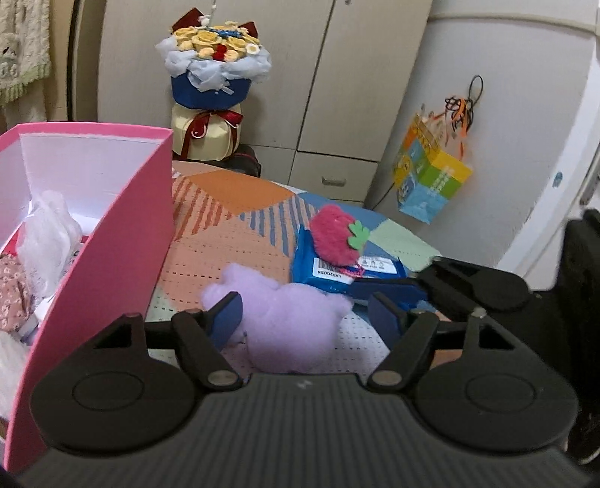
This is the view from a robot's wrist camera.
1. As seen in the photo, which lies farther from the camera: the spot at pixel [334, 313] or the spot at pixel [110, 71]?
the spot at pixel [110, 71]
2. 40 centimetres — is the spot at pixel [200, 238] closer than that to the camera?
yes
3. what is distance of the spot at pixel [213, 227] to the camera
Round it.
30 centimetres
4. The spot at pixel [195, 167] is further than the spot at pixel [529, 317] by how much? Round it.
30 centimetres
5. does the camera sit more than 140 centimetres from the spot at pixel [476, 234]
no
